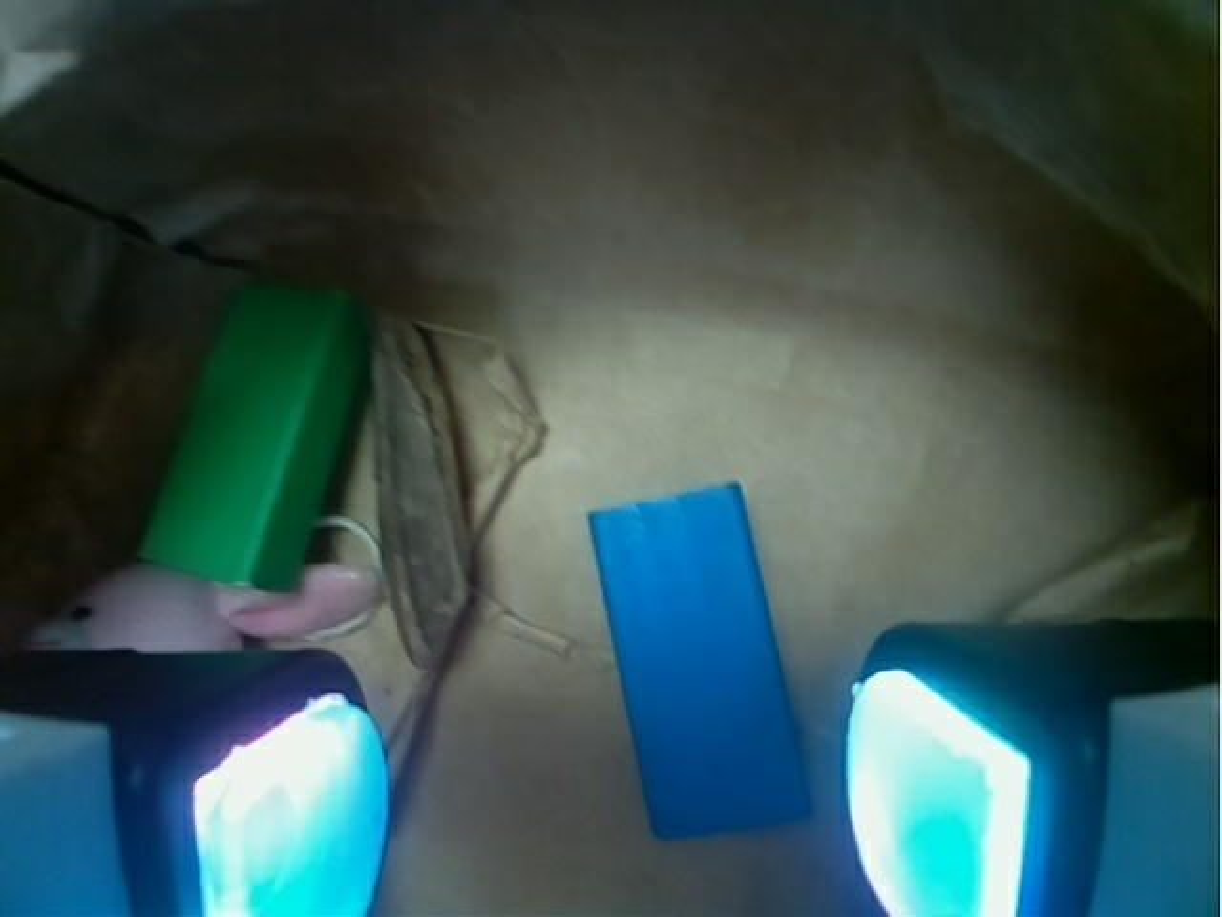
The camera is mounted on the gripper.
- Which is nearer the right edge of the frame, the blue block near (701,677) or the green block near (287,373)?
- the blue block
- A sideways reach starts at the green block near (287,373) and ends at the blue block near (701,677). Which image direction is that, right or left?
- right
